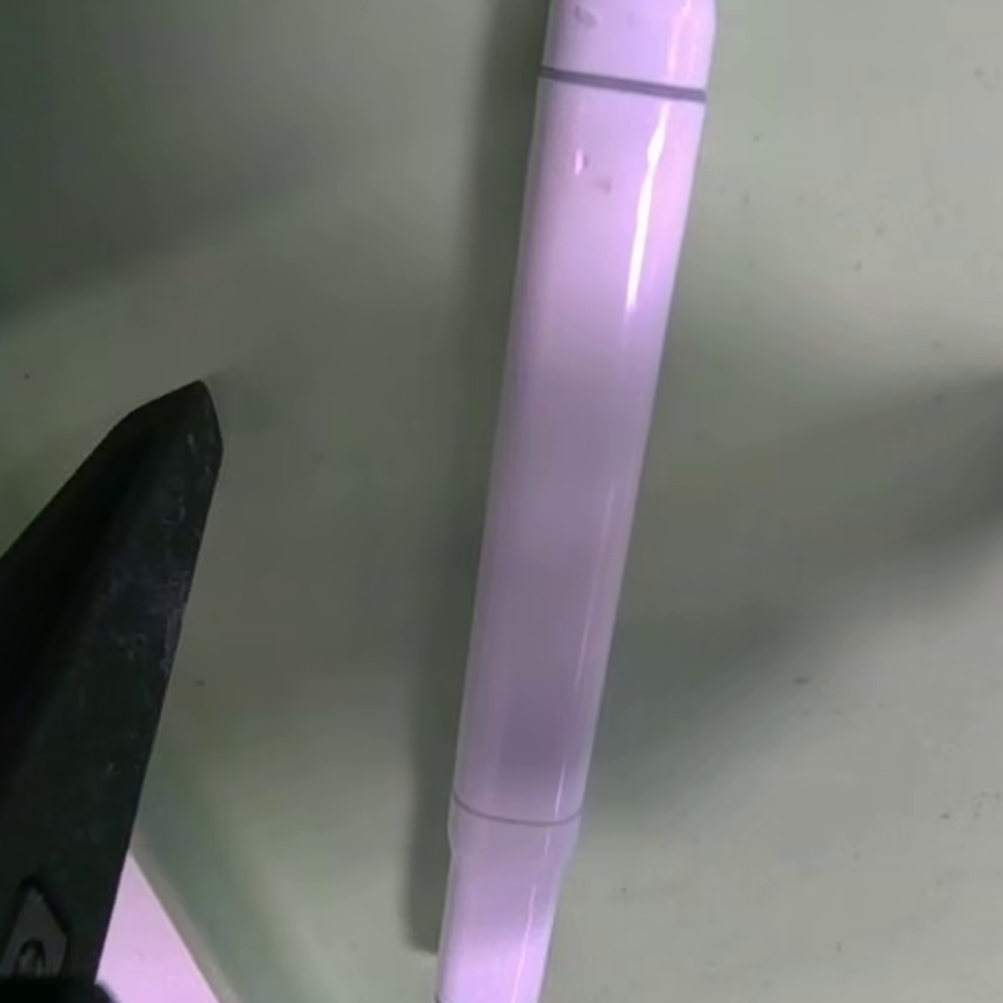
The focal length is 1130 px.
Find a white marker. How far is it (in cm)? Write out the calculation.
Location: (583, 501)
Opposite edges: (497, 424), (646, 442)
Apparent size = √((646 − 497)² + (442 − 424)²) = 150 px
Actual size ≈ 1.6 cm
Depth = focal length × actual size / apparent size = 1130 × 1.6 / 150 = 12.1 cm
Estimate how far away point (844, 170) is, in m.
0.118
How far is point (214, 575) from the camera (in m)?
0.135
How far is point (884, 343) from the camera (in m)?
0.124
